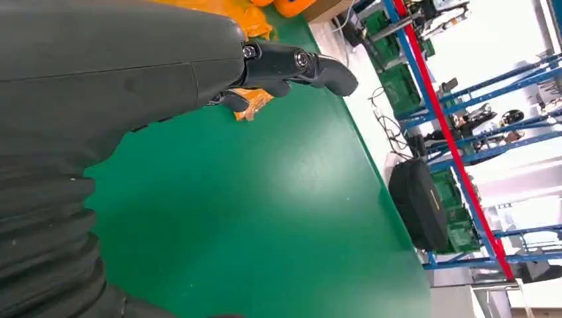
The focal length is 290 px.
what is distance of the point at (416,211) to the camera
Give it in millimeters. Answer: Roughly 854 millimeters.
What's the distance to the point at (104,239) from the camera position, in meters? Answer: Roughly 0.233 meters.
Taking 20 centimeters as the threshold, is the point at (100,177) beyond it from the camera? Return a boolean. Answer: True
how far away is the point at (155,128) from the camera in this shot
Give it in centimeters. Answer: Roughly 31.0 centimeters.
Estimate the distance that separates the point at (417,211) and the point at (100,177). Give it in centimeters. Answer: Roughly 83.9 centimeters.
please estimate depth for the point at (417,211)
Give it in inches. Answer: Roughly 33.6 inches.
